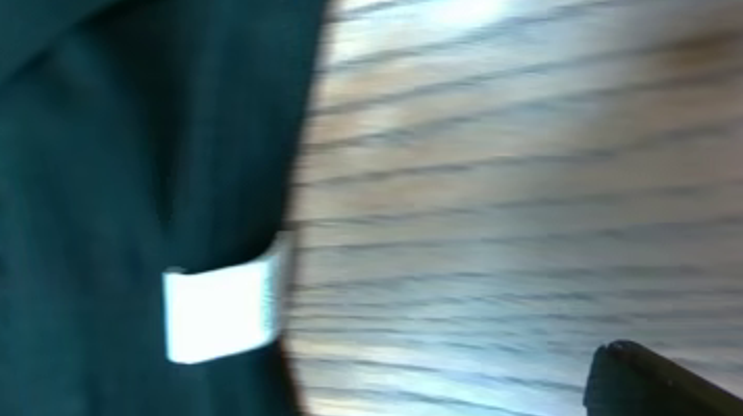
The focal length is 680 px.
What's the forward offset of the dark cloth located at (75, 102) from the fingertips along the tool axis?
~3.6 in.
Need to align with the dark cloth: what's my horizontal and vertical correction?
Left by 2.1 in, up by 0.1 in.
